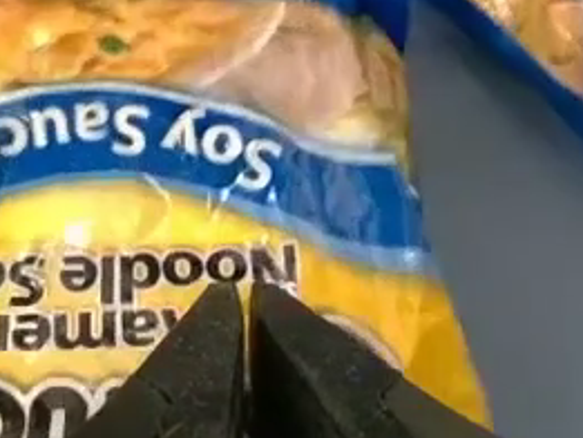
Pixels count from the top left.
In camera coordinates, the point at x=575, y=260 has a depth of 6.0 in.
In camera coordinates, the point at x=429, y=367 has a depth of 4.8 in.
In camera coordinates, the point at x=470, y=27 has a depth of 6.7 in.
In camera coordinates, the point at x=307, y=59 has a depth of 5.3 in.
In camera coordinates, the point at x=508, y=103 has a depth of 6.7 in.
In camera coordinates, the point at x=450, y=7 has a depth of 6.8 in.
